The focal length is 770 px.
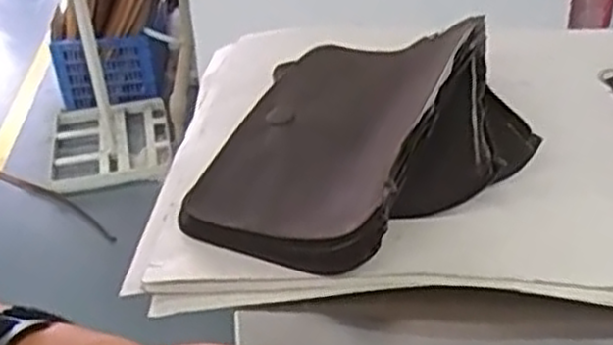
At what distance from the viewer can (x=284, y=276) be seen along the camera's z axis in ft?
1.446

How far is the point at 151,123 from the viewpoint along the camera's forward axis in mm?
2026

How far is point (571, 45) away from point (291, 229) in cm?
36.2

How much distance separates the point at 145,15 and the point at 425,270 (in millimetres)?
1711

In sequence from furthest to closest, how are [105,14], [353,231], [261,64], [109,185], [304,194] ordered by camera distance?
1. [105,14]
2. [109,185]
3. [261,64]
4. [304,194]
5. [353,231]

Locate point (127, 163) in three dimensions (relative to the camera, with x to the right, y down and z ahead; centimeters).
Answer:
(-44.8, -2.3, 191.5)

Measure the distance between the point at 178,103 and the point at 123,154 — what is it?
195 millimetres

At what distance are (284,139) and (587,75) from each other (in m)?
0.270

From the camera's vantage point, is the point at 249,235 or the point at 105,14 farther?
the point at 105,14

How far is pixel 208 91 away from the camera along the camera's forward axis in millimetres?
626

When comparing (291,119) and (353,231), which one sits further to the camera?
(291,119)

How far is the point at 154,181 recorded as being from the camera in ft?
6.037

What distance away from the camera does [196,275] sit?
1.462 feet

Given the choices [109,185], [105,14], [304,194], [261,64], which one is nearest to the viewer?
[304,194]

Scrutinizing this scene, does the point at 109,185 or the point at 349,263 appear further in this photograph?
the point at 109,185

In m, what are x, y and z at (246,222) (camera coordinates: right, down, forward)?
(-0.035, 0.030, 0.450)

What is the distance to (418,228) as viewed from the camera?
457mm

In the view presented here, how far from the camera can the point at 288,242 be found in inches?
17.14

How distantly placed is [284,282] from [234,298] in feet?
0.097

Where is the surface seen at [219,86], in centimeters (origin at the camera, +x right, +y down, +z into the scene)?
(-7.2, -7.1, 63.5)

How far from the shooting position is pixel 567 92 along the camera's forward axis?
61.6cm

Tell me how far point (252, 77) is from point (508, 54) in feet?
0.748

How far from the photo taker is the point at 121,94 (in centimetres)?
213.5
